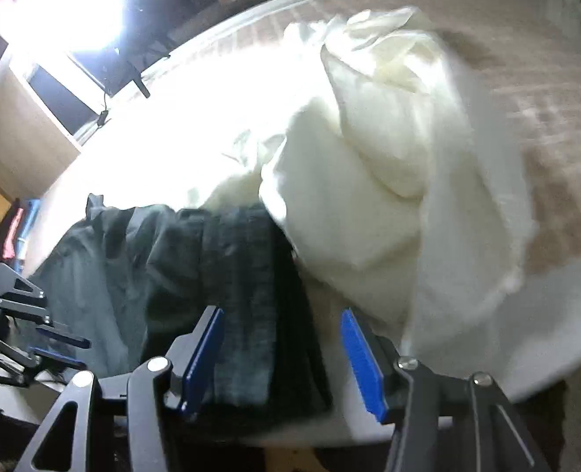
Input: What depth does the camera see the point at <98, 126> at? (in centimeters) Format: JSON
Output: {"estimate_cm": 67}
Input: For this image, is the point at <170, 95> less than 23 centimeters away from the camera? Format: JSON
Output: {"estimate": false}
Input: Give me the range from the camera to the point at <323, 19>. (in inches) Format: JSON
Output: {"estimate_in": 17}
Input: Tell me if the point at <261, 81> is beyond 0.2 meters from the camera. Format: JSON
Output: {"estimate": true}
